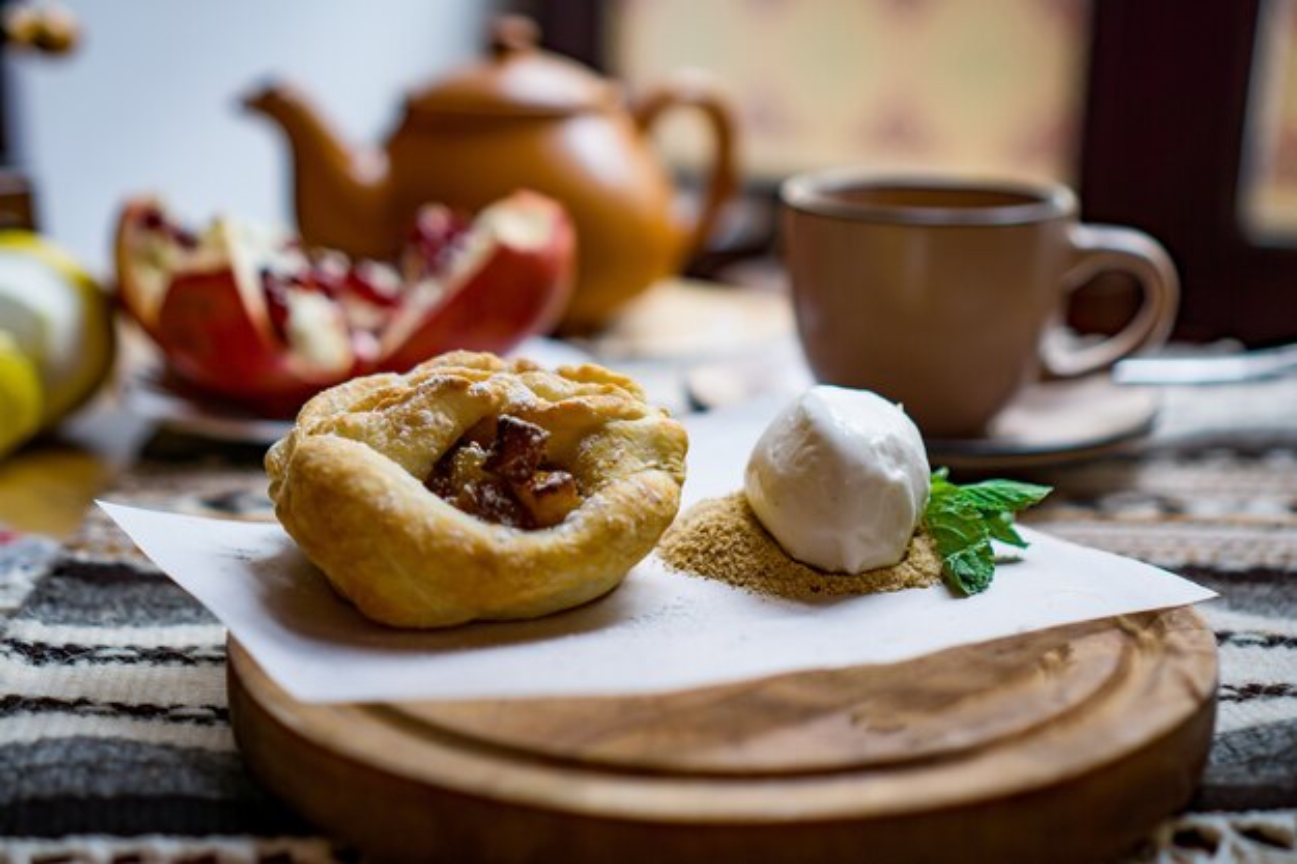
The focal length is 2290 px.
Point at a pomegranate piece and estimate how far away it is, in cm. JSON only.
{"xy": [336, 301], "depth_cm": 76.4}
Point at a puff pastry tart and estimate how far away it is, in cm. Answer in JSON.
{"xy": [477, 490], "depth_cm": 56.5}
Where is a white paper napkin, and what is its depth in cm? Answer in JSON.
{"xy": [624, 620], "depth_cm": 55.6}
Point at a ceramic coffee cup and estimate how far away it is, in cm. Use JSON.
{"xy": [954, 286], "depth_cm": 69.6}
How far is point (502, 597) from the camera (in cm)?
54.4
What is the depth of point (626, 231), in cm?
85.3
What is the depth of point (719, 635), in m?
0.551
